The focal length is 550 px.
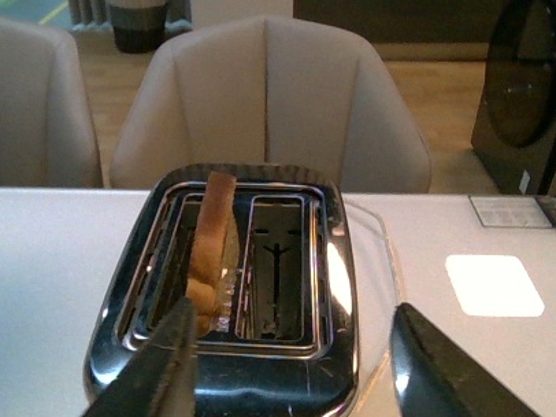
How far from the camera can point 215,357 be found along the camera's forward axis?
294 mm

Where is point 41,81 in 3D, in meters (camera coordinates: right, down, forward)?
(-0.403, -0.216, 0.902)

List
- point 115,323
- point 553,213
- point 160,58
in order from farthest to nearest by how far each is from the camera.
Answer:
point 160,58
point 553,213
point 115,323

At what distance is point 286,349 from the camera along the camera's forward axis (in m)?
0.30

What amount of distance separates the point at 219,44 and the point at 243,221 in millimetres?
565

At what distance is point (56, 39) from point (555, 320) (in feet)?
2.76

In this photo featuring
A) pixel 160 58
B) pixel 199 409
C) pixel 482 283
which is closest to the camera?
pixel 199 409

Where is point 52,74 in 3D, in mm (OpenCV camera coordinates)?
(-380, -225, 893)

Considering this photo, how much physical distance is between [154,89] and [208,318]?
611 mm

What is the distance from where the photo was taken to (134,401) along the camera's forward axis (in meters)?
0.07

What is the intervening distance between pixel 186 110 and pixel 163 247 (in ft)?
1.82

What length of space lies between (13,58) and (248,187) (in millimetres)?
684

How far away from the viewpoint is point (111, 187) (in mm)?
834

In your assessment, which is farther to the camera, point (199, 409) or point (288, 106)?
point (288, 106)

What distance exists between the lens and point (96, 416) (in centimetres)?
6.9

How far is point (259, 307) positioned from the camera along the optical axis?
433mm

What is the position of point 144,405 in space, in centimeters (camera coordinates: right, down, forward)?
(-1.8, 2.6, 7.2)

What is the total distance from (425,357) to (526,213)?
74.1cm

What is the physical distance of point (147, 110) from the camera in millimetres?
847

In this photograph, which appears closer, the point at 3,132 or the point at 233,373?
the point at 233,373

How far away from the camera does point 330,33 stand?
908 mm

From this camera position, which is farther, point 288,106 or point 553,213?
point 288,106

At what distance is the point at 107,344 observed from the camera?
0.991 feet
